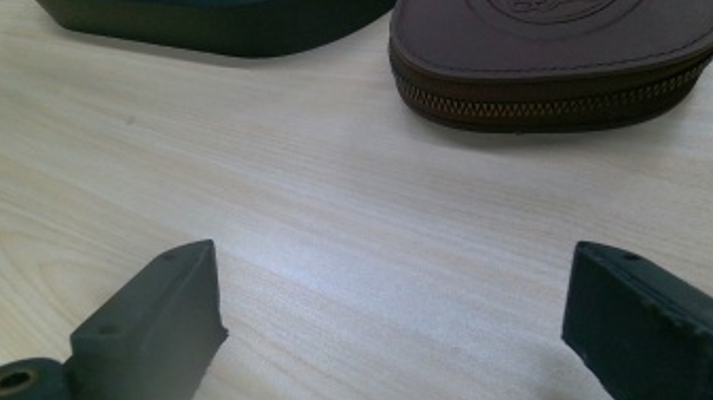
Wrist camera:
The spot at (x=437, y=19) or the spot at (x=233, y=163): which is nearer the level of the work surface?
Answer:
the spot at (x=233, y=163)
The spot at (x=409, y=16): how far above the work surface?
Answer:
roughly 28 millimeters
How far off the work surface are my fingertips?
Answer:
roughly 36 millimeters
